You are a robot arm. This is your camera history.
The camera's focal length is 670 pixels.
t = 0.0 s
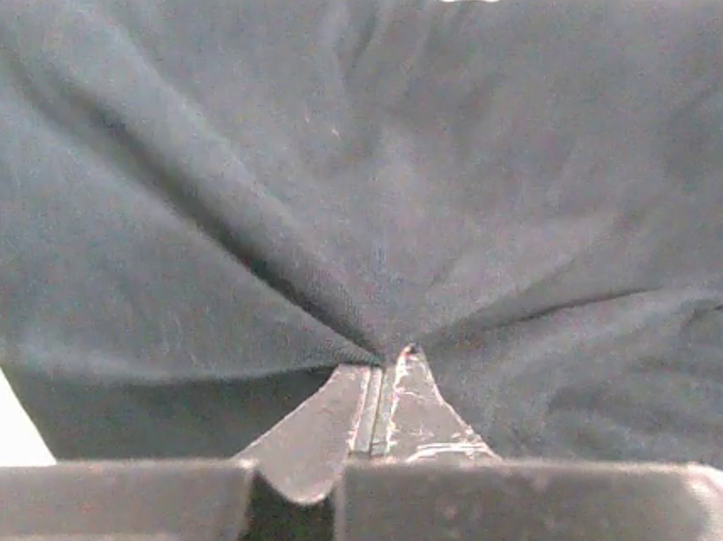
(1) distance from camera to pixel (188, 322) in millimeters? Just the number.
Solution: 281
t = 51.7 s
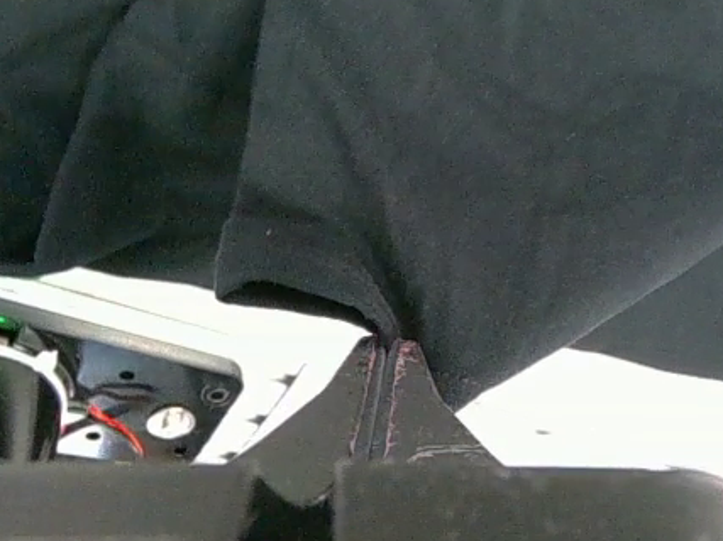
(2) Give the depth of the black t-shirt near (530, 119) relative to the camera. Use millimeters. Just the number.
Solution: 254
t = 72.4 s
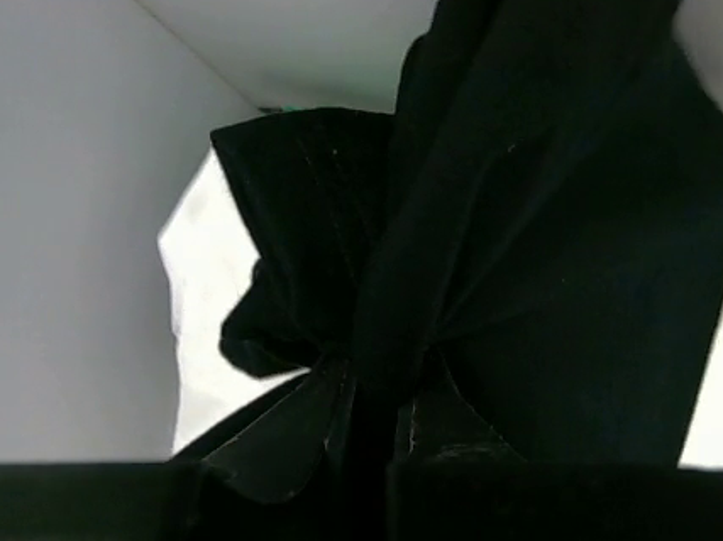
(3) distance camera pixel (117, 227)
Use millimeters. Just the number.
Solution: 392
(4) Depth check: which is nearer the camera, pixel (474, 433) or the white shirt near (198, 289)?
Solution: pixel (474, 433)
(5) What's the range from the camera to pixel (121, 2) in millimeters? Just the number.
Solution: 366
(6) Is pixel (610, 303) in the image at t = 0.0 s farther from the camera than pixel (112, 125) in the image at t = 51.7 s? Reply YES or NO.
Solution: YES.
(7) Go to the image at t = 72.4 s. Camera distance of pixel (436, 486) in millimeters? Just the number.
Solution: 34
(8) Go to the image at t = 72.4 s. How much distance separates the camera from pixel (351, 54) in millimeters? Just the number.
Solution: 364
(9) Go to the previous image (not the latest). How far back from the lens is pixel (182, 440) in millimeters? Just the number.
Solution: 322
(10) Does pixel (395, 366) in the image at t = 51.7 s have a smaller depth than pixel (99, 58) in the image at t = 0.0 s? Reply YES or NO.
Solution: YES.
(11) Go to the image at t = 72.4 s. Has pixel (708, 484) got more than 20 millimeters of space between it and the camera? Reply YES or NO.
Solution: YES.
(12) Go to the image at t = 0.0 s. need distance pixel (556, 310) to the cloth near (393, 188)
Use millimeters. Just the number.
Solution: 99
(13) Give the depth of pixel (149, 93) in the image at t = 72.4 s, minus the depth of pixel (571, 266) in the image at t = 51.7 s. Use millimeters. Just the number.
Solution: 134
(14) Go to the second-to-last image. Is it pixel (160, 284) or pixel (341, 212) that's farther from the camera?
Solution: pixel (160, 284)
